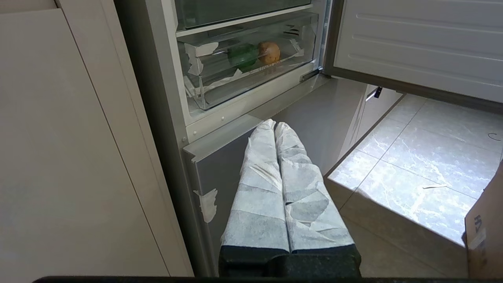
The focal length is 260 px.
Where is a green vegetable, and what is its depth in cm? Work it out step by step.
Pixel: (243, 53)
Edge pixels: (243, 44), (243, 71)
Size in pixels = 71 − 44 = 27 px
Physical size ≈ 7.0 cm
Depth = focal length × physical size ÷ size in pixels = 260 × 7.0 ÷ 27 = 67.4 cm
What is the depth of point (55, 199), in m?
0.441
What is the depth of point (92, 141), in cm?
44.0
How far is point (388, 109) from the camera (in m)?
2.012
